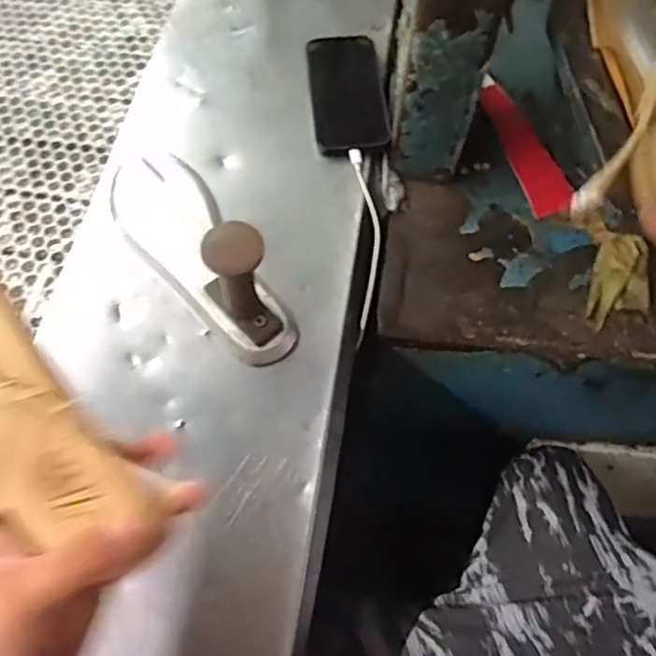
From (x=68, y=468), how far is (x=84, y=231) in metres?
0.316

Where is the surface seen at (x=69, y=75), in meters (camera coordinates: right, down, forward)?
(-0.271, -0.266, 0.685)

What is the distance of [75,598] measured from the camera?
0.303m

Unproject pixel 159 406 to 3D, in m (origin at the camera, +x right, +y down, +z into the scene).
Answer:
(-0.130, 0.060, 0.503)

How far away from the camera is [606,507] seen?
660 millimetres

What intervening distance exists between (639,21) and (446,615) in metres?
0.489

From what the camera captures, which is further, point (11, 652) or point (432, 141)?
point (432, 141)

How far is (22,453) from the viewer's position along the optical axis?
30.5 centimetres

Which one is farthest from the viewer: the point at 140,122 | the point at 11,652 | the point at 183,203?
the point at 140,122

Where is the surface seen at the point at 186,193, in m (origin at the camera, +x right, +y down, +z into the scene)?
(-0.127, -0.120, 0.585)

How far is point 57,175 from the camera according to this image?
2.058 feet

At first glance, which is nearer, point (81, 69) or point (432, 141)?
point (432, 141)

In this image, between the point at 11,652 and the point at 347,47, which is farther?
the point at 347,47

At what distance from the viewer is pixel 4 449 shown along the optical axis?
1.008ft

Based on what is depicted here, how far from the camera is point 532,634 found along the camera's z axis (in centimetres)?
53.3

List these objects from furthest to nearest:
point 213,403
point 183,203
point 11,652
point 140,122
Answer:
1. point 140,122
2. point 183,203
3. point 213,403
4. point 11,652

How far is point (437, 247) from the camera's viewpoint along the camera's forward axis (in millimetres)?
626

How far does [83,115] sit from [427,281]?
0.386 m

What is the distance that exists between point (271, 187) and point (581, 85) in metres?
0.272

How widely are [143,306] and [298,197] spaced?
0.169 metres

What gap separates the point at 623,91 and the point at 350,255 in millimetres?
249

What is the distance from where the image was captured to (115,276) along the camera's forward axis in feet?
1.785

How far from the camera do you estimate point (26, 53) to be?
0.700 metres
